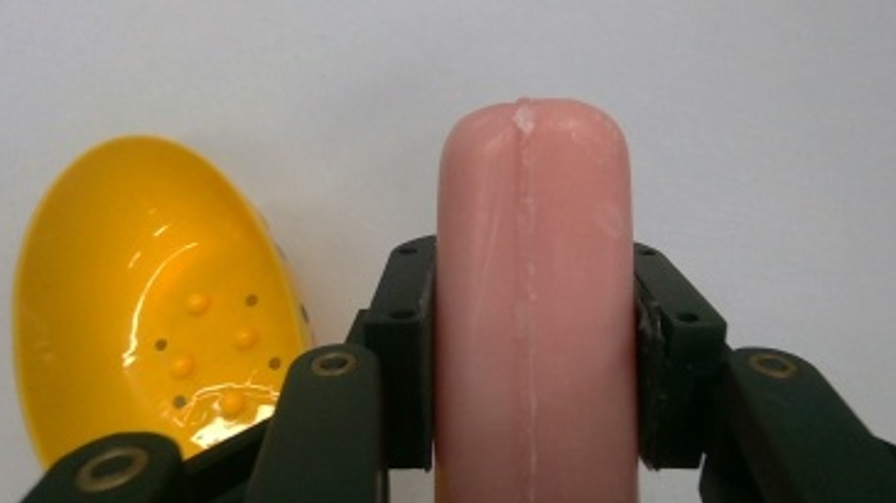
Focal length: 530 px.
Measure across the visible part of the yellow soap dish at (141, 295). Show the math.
Actual span ≈ 7.4 cm
Edges: (12, 308), (294, 284)
Span in pixels = √((294 − 12)² + (308 − 284)²) = 283 px
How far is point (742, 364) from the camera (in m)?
0.07
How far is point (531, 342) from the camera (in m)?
0.07
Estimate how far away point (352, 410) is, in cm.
6.6
